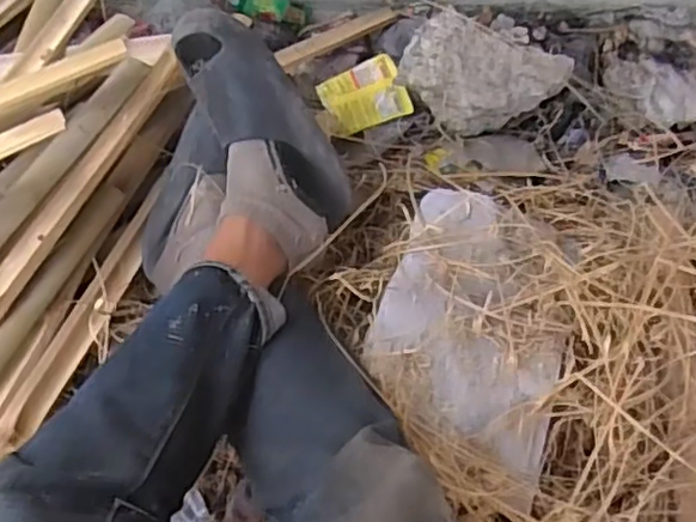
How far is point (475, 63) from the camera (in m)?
1.056
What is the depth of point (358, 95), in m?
1.110
